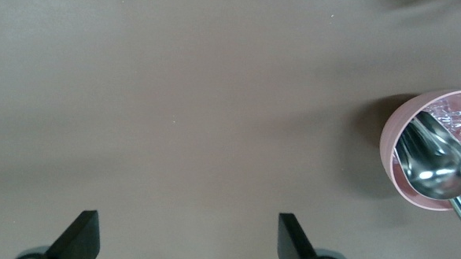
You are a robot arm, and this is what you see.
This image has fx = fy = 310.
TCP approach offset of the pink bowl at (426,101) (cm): 27.9
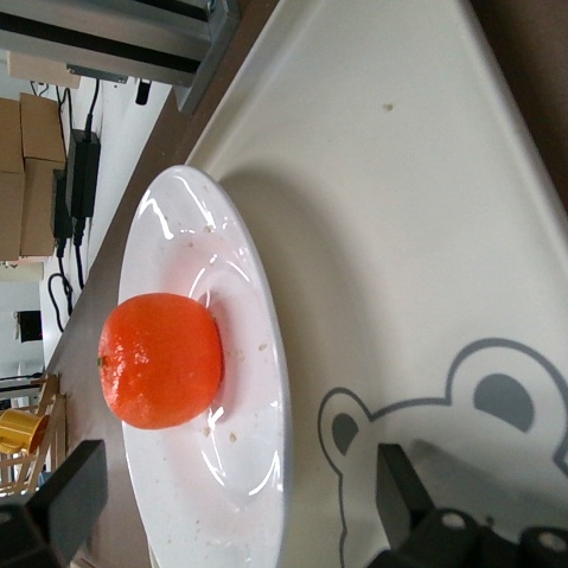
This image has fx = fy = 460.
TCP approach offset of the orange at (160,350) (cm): 6.8
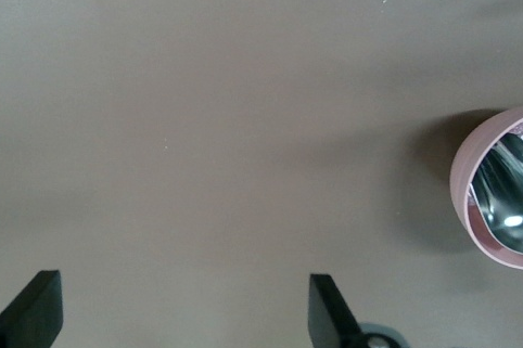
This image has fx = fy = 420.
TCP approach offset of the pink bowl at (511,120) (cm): 28.6
